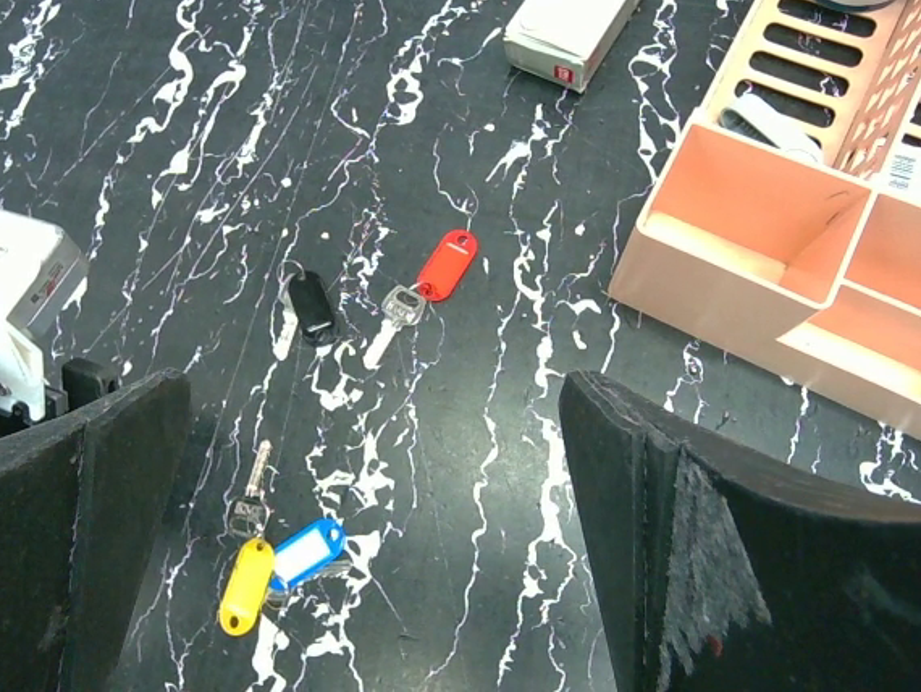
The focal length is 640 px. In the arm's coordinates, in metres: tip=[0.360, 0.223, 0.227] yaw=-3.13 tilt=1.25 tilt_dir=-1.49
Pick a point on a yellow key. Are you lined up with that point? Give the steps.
Yellow key: pixel (243, 599)
Spot straight below the gripper: (456, 475)
Error right in the image: about -0.113 m
Error up in the image: about -0.062 m
Image right, in the arm's axes = (cos(yaw), sin(yaw)) = (cos(-3.13), sin(-3.13)) = (-1.000, -0.012)
Image up, in the arm's axes = (-sin(yaw), cos(yaw)) = (0.012, -1.000)
Move = error right * image right + error up * image up = -0.113 * (-1.000, -0.012) + (-0.062) * (0.012, -1.000) = (0.112, 0.063) m
New position = tip + move = (0.360, 0.223) + (0.112, 0.063) = (0.472, 0.286) m
Distance to move = sqrt(0.112^2 + 0.063^2) = 0.129 m
Lined up (within 0.02 m)? 0.129 >= 0.02, so no
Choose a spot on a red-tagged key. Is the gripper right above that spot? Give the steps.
Red-tagged key: pixel (448, 262)
Spot straight below the gripper: (456, 475)
Error right in the image: about 0.000 m
Error up in the image: about 0.122 m
Image right, in the arm's axes = (cos(yaw), sin(yaw)) = (cos(-3.13), sin(-3.13)) = (-1.000, -0.012)
Image up, in the arm's axes = (-sin(yaw), cos(yaw)) = (0.012, -1.000)
Move = error right * image right + error up * image up = 0.000 * (-1.000, -0.012) + 0.122 * (0.012, -1.000) = (0.001, -0.122) m
New position = tip + move = (0.360, 0.223) + (0.001, -0.122) = (0.361, 0.101) m
Distance to move = sqrt(0.001^2 + (-0.122)^2) = 0.122 m
Lined up (within 0.02 m)? 0.122 >= 0.02, so no
